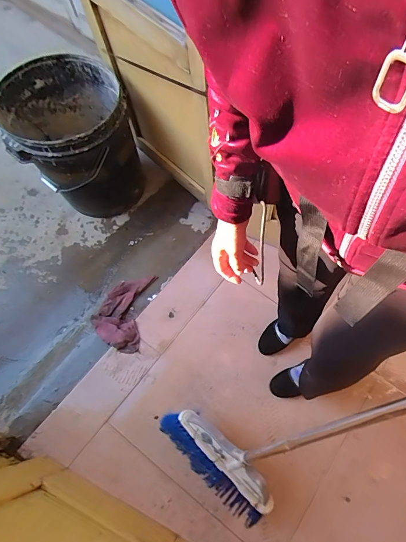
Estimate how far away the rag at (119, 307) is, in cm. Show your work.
Edges: (146, 277), (126, 353)
Actual size ~ 26.8 cm
Apparent size = sqrt((146 - 126)**2 + (353 - 277)**2) = 79 px
Focal length ~ 330 px
Distance from the camera = focal length * actual size / apparent size = 330 * 26.8 / 79 = 111.9 cm
